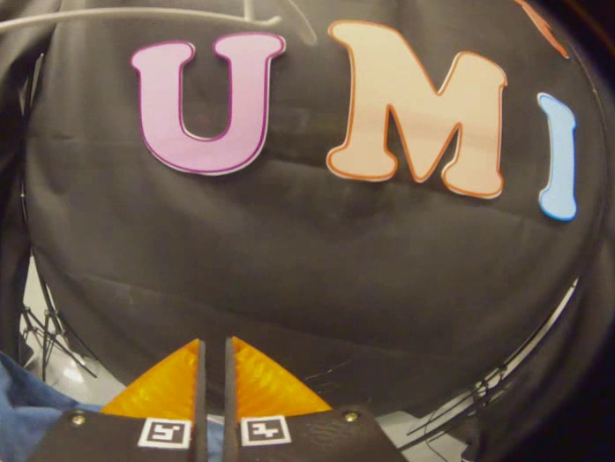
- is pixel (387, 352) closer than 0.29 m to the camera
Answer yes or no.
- no
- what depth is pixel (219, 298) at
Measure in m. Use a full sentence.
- Pixel (219, 298) appears at a camera distance of 0.539 m.
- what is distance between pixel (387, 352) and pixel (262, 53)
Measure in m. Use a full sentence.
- The distance from pixel (387, 352) to pixel (262, 53) is 0.696 m.
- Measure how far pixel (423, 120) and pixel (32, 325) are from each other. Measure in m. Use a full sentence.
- Measured in 3D, the distance from pixel (423, 120) to pixel (32, 325) is 1.193 m.
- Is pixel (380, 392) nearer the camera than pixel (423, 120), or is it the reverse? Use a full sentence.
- Of pixel (380, 392) and pixel (423, 120), nearest the camera position is pixel (423, 120).
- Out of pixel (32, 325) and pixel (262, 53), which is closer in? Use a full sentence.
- Out of pixel (32, 325) and pixel (262, 53), closest to the camera is pixel (262, 53).
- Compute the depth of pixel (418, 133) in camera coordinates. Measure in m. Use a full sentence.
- The estimated depth of pixel (418, 133) from the camera is 0.399 m.
